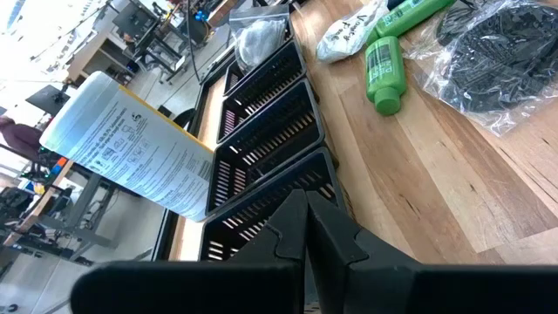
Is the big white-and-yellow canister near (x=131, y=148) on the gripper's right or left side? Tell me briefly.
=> Left.
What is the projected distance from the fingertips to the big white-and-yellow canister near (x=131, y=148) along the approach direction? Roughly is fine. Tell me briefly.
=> 211 mm in the pointing direction.
